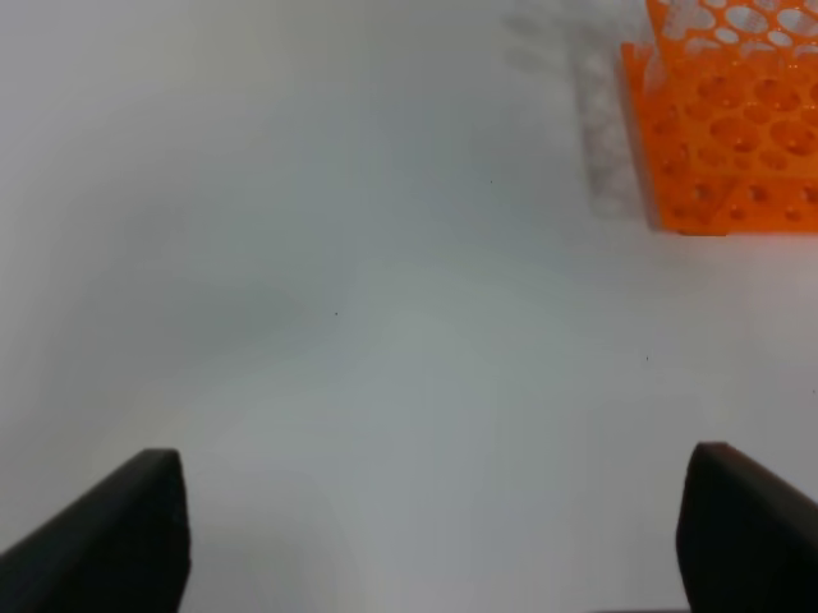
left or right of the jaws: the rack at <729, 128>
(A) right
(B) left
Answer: (A)
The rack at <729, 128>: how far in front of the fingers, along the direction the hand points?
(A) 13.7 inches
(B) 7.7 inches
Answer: (A)
